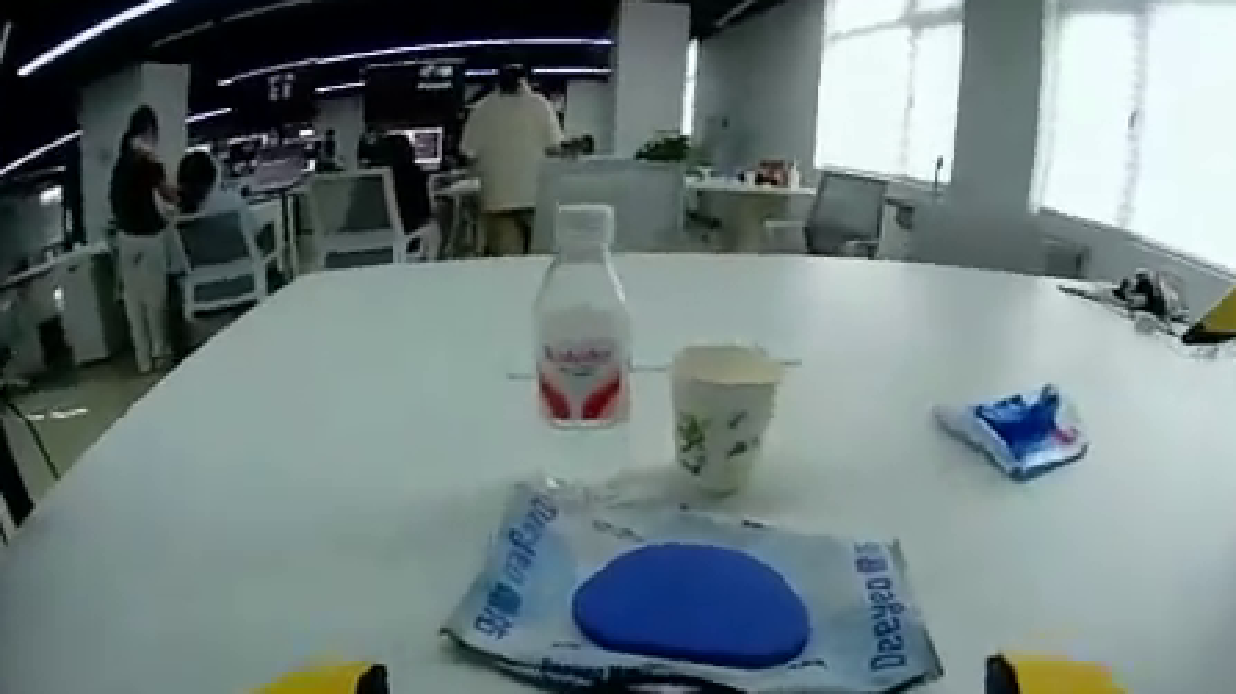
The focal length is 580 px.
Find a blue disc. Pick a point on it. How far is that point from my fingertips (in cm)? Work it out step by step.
Where the fingertips would meet: pixel (676, 635), depth ~ 12.4 cm
Blue disc: pixel (678, 598), depth ~ 26.8 cm
Forward = object depth - fingertip depth = 26.8 - 12.4 = 14.4 cm
Right of the fingertips ~ -0.2 cm
Down from the fingertips ~ 3.9 cm
Straight-line distance = sqrt(forward**2 + right**2 + down**2) = sqrt(14.4**2 + (-0.2)**2 + 3.9**2) = 14.9 cm
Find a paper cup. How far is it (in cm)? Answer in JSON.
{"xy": [720, 382], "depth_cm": 33.1}
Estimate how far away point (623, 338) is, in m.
0.313
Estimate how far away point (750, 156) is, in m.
5.644
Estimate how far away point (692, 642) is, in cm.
24.4
